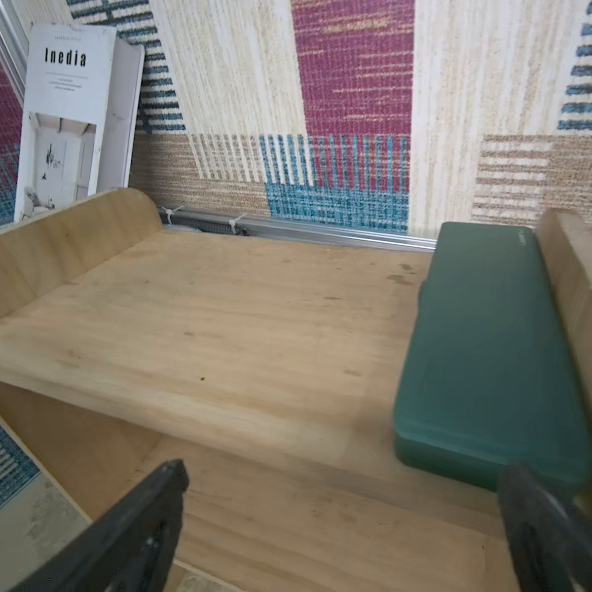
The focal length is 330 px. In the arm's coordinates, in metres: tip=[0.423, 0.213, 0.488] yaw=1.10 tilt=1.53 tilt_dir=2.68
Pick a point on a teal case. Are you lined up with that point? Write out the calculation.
Teal case: at (487, 408)
Going straight down, the gripper lands at: (350, 562)
Offset right in the picture ≈ 0.056 m
Offset up in the picture ≈ 0.038 m
Picture right, in the arm's axes = (cos(yaw), sin(yaw)) = (cos(1.10), sin(1.10)) = (0.454, 0.891)
Picture up, in the arm's axes = (-sin(yaw), cos(yaw)) = (-0.891, 0.454)
Move = offset right × picture right + offset up × picture up = 0.056 × (0.454, 0.891) + 0.038 × (-0.891, 0.454) = (-0.008, 0.067) m
Goal = tip + move = (0.423, 0.213) + (-0.008, 0.067) = (0.415, 0.280) m
Distance to move = √((-0.008)² + 0.067²) = 0.067 m
Lined up (within 0.02 m)? 0.067 ≥ 0.02, so no
